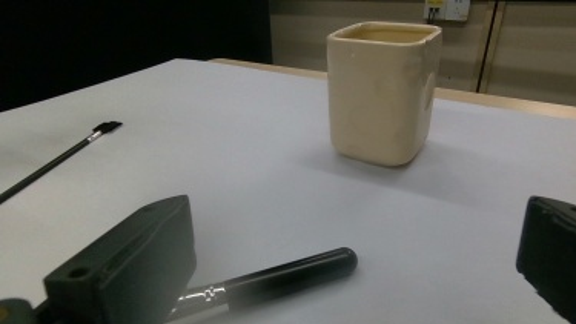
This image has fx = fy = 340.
**Question:** Would pulling the large brush seen at 269,281 toward the cup mean dragging it to the right in the image?
**Answer:** Yes

**Question:** Measuring x from the photo's centre, increasing to the left, is the small brush seen at 62,158's horizontal error positive or negative?
**Answer:** Positive

**Question:** From the camera's view, which side of the small brush seen at 62,158 should I push, right or left, to slide it toward the cup?
**Answer:** Left

**Question:** Suppose a radar at the camera lens pinged once. Would the echo off the large brush seen at 269,281 arrive before the echo off the small brush seen at 62,158?
**Answer:** Yes

**Question:** Suppose you skip the small brush seen at 62,158 except when it is farther from the camera than the large brush seen at 269,281. Do you skip the small brush seen at 62,158?
**Answer:** No

